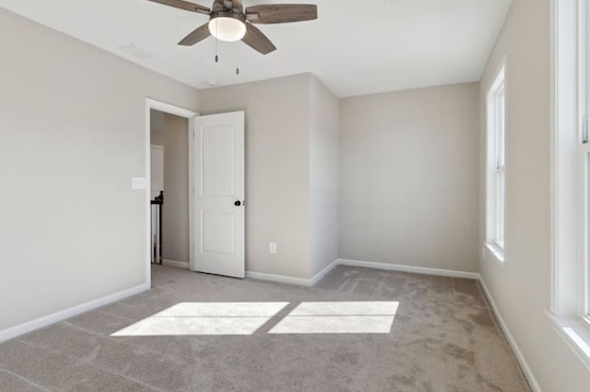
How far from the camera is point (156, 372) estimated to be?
1998mm

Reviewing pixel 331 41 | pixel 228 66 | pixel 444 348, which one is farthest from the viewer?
pixel 228 66

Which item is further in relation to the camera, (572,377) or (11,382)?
(11,382)

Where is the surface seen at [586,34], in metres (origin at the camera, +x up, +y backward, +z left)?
(0.75, -1.46, -1.35)

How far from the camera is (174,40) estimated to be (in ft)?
9.63

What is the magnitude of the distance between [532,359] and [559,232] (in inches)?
35.5

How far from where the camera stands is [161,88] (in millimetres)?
3784

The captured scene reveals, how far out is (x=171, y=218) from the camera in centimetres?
470

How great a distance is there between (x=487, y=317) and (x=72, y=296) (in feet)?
12.6

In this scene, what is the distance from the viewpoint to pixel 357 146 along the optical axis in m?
4.76

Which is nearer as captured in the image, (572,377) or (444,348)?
(572,377)

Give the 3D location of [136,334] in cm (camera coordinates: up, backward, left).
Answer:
(-113, -251, 130)

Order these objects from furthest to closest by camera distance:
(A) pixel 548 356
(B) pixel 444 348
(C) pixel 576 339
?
(B) pixel 444 348
(A) pixel 548 356
(C) pixel 576 339

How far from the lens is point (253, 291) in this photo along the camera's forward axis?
3584 millimetres

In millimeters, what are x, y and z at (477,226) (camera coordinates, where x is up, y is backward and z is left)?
(-406, -4155, -2417)

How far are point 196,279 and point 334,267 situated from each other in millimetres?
1982

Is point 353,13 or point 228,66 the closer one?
point 353,13

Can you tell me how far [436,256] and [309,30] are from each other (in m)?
3.37

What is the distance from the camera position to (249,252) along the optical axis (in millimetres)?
4155

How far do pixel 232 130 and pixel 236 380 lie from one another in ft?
9.89

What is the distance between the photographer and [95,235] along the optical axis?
3.06 m

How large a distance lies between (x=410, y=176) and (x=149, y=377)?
12.7 ft

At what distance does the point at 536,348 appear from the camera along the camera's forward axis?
1.84 meters
